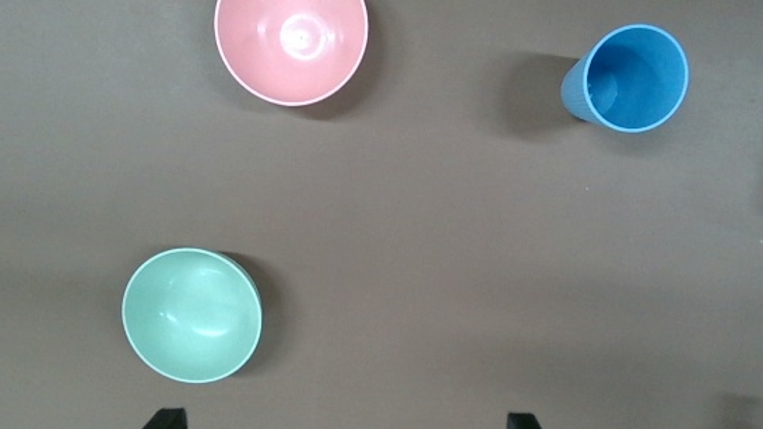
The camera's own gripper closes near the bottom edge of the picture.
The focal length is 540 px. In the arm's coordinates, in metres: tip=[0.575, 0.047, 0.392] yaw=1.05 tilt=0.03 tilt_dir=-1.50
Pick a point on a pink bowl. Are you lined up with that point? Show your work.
Pink bowl: at (289, 18)
Spot straight below the gripper: (384, 233)
Offset right in the image ≈ -0.086 m
Offset up in the image ≈ 0.209 m
Image right, in the arm's axes = (cos(yaw), sin(yaw)) = (cos(1.05), sin(1.05)) = (0.498, 0.867)
Image up, in the arm's axes = (-sin(yaw), cos(yaw)) = (-0.867, 0.498)
Move = offset right · image right + offset up · image up = -0.086 · (0.498, 0.867) + 0.209 · (-0.867, 0.498) = (-0.224, 0.030) m
Goal = tip + move = (0.575, 0.047) + (-0.224, 0.030) = (0.351, 0.077) m
Distance to move = √((-0.224)² + 0.030²) = 0.226 m
Lined up (within 0.02 m)? 0.226 ≥ 0.02, so no
